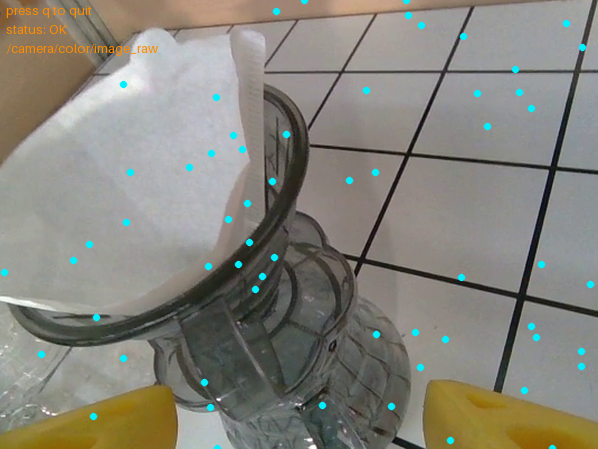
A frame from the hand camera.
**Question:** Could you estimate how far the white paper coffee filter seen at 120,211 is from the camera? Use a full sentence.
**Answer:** In camera coordinates, the white paper coffee filter seen at 120,211 has a depth of 15.4cm.

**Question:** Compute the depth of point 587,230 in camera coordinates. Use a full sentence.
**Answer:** The camera is separated from point 587,230 by 26.4cm.

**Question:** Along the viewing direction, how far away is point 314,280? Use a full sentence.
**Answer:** The camera depth at point 314,280 is 18.0cm.

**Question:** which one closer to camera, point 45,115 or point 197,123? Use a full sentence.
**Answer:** Measured from the camera, the closer of point 45,115 and point 197,123 is point 197,123.

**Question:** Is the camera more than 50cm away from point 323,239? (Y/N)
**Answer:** N

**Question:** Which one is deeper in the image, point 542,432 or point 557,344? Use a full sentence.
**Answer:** Of point 557,344 and point 542,432, the more remote from the camera is point 557,344.

